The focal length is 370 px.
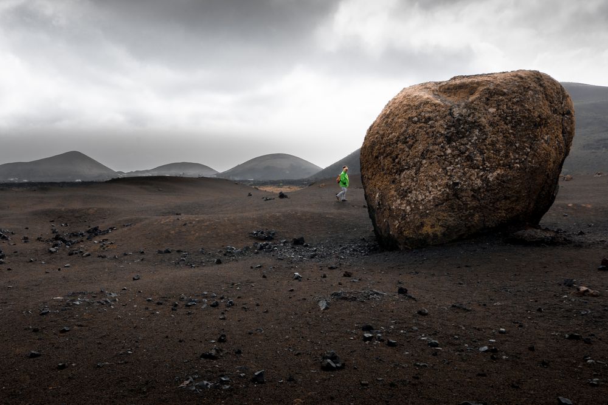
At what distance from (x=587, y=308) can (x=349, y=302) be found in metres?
2.91

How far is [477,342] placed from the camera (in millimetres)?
3963

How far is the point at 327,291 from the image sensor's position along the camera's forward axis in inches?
235

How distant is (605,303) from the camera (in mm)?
4641

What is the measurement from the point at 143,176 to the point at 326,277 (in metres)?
29.6

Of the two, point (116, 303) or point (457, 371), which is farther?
point (116, 303)

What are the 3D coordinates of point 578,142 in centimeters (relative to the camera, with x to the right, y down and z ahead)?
(3502, -768, 4778)

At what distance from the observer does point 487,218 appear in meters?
7.90

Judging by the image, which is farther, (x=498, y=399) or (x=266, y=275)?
(x=266, y=275)

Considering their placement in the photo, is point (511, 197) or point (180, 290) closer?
point (180, 290)

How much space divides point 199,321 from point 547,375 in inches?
153

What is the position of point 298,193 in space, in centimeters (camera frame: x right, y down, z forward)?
(-35, -52, 2295)

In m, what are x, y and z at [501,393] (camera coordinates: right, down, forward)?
(1.59, 1.54, 3.02)

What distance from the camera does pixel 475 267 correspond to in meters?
6.71

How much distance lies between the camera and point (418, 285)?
6117mm

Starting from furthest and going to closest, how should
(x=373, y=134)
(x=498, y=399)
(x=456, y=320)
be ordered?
(x=373, y=134) → (x=456, y=320) → (x=498, y=399)

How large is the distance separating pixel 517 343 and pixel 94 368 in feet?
14.0

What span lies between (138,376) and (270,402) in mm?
1360

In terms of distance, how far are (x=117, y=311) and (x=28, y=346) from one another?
1278 millimetres

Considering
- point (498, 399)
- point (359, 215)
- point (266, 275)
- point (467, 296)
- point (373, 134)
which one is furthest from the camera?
point (359, 215)

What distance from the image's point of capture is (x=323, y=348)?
3996 mm

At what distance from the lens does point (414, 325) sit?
4465 mm

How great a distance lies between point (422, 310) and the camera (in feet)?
15.8
